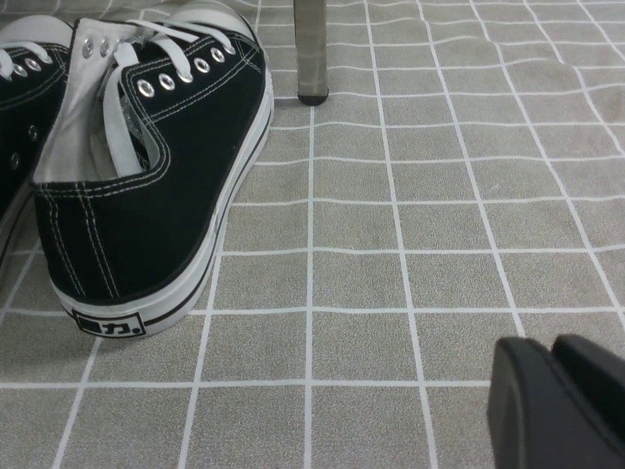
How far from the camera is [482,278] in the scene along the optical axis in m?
0.289

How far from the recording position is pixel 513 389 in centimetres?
10.3

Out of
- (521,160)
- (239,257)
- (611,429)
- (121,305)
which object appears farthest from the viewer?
(521,160)

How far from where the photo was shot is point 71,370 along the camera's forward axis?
0.830 ft

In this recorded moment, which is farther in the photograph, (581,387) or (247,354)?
(247,354)

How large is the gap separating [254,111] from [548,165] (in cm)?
17.7

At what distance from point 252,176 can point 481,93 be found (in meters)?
0.178

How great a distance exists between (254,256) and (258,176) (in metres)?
0.067

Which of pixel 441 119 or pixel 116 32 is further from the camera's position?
pixel 441 119

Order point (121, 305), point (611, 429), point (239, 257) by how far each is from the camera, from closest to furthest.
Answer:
point (611, 429) → point (121, 305) → point (239, 257)

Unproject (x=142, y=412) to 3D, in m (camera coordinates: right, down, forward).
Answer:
(-0.069, 0.072, 0.238)

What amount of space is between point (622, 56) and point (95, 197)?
1.335 feet

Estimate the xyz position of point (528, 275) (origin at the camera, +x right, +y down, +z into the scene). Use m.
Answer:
(0.105, 0.020, 0.291)

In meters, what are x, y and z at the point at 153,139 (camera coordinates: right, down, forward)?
(-0.075, -0.045, 0.276)

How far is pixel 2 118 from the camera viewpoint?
0.281 meters

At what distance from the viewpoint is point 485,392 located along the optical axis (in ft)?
0.801

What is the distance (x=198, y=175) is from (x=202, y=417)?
0.111 m

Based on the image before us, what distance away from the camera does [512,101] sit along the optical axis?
40.7 centimetres

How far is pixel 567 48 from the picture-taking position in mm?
462

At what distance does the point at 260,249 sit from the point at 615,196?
19.9cm

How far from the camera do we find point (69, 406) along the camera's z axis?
0.240 meters

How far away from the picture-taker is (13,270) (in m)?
0.294

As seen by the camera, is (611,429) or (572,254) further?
(572,254)
